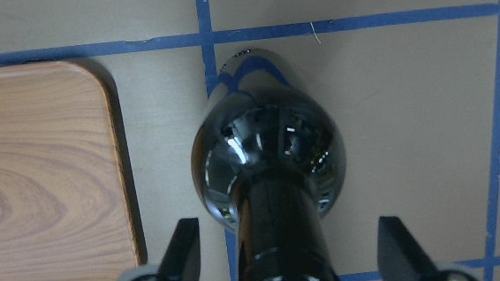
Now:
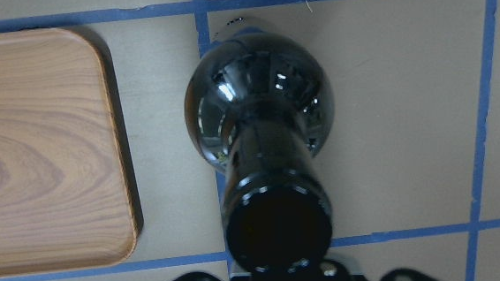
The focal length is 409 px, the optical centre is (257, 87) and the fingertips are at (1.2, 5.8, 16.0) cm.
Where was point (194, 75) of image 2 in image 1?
[203, 126]
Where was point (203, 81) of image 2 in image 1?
[212, 133]
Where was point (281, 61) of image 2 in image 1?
[290, 115]
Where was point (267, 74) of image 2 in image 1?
[276, 132]
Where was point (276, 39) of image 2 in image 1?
[284, 91]
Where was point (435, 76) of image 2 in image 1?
[447, 108]
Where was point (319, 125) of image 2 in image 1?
[331, 178]
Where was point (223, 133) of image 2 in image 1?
[232, 194]
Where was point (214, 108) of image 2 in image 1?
[222, 164]
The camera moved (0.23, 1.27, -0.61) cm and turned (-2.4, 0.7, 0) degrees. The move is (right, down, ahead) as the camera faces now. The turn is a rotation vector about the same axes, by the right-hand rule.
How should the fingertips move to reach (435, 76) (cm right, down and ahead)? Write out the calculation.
Match in image 1: (447, 108)
Lens distortion: small
Without the rotation = (447, 108) rotated by (2.4, -0.7, 0) degrees = (441, 91)
Shift in y = 91 − 76 = 15 px
Pixels from centre = 91 − 87 = 4 px
Depth = (focal length × move down − pixels from centre × move ahead) / shift = (409 × 1.27 − 4 × (-0.61)) / 15 = (519.43 − (-2.44)) / 15 = 521.87 / 15 = 34.8 cm
Right of the camera = (x − centre x) × depth / focal length = (435 − 257) × 34.8 / 409 = 15.1 cm
Down from the camera = (y − centre y) × depth / focal length = (76 − 87) × 34.8 / 409 = -0.9 cm
Offset = (right, down, depth) − fingertips = (15.1, -0.9, 34.8) − (1.2, 5.8, 16.0) = (13.9, -6.7, 18.8) cm
Between the fingers? no
